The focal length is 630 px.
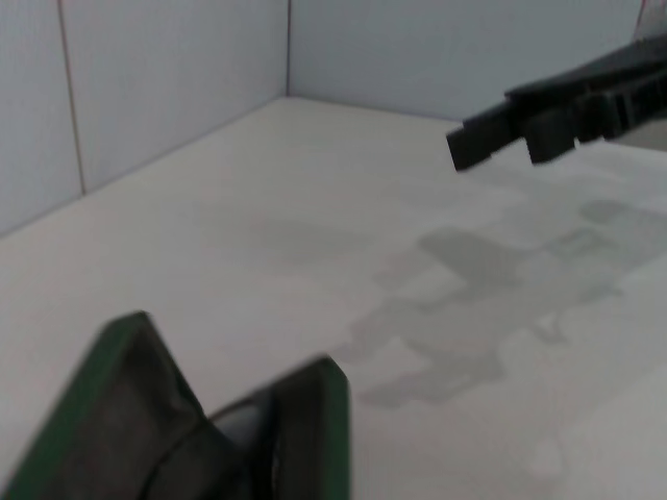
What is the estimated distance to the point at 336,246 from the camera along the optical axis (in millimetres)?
457

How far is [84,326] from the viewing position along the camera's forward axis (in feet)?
1.161

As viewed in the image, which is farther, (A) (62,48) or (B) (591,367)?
(A) (62,48)

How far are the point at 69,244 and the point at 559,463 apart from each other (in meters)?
0.334

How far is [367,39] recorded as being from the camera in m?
0.737

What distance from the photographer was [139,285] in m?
0.395

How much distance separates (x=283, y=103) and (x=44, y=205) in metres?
0.378

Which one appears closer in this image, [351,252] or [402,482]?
[402,482]

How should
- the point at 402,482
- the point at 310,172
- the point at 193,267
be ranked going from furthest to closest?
the point at 310,172, the point at 193,267, the point at 402,482

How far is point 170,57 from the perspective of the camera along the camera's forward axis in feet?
1.855

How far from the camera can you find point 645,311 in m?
0.402

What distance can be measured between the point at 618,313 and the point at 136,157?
0.401 meters

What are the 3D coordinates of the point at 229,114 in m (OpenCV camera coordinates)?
(-0.105, -0.151, 0.692)

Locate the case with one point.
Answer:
(114, 416)

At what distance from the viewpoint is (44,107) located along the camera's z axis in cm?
44.3

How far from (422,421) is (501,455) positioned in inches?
1.50

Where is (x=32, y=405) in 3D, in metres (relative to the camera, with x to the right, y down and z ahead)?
(-0.136, 0.071, 0.297)

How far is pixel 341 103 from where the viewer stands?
78.7 cm
